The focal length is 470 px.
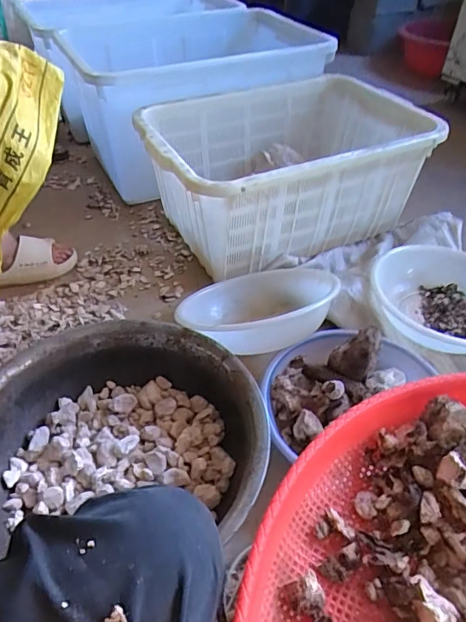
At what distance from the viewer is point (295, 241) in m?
1.069

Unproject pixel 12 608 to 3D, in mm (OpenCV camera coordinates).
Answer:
(-121, 162, 255)

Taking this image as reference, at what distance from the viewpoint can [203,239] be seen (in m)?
1.016

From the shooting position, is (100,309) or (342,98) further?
(342,98)

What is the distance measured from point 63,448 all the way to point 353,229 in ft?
2.626

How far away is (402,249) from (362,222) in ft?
0.407

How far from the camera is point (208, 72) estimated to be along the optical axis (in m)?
1.173

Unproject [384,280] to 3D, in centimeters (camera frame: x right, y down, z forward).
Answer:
(33.1, -6.7, 102.2)

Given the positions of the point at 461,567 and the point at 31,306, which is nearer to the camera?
the point at 461,567

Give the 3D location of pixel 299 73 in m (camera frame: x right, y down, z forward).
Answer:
(0.186, -0.660, 1.301)

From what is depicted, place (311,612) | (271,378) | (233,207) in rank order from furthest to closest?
1. (233,207)
2. (271,378)
3. (311,612)

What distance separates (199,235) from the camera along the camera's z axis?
3.368 feet

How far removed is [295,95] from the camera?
126.8cm

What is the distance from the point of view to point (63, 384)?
0.816 meters

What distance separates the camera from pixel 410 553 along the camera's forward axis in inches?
15.56

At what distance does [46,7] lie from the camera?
1750 millimetres

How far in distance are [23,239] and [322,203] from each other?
700 millimetres

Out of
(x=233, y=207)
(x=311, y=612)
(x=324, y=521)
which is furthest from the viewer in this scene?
(x=233, y=207)

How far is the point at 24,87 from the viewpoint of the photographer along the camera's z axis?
93.4cm

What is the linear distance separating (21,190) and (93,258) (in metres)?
0.266

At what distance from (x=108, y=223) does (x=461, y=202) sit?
3.416 feet

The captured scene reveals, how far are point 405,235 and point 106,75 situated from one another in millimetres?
842

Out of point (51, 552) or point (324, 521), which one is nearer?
point (51, 552)
